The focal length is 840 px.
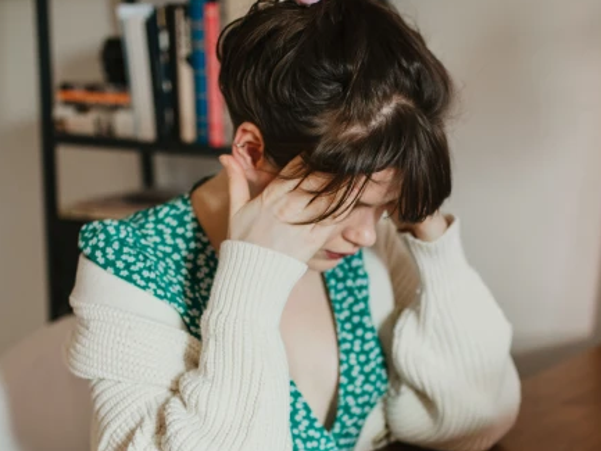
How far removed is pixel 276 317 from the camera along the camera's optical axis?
856 millimetres

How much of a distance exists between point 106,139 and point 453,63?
2.13ft

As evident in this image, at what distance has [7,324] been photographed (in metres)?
2.20

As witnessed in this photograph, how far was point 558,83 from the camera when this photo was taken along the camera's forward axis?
119 centimetres

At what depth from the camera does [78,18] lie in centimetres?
177

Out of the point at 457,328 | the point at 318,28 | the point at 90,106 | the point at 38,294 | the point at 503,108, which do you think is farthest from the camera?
the point at 38,294

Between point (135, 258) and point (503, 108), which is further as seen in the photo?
point (503, 108)

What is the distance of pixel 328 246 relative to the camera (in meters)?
0.91

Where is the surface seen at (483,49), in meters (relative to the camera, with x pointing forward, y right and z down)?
(1.26, 0.28, -0.27)

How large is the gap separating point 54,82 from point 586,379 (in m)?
1.28

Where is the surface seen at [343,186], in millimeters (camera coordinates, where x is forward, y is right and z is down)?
(828, 42, -38)

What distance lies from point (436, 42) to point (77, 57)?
83 centimetres

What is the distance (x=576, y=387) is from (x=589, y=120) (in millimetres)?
385

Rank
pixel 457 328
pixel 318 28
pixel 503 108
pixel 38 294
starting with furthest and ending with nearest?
pixel 38 294 > pixel 503 108 > pixel 457 328 > pixel 318 28

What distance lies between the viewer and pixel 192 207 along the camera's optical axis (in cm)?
98

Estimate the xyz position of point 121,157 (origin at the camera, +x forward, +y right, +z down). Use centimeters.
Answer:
(183, -37, -14)

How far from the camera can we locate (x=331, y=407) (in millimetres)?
1026

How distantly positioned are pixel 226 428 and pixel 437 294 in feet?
1.03

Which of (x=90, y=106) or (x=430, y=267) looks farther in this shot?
(x=90, y=106)

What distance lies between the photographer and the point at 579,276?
1247mm

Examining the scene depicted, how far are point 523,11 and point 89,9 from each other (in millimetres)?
932

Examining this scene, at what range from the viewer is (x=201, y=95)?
143cm

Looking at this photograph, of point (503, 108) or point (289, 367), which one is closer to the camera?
point (289, 367)
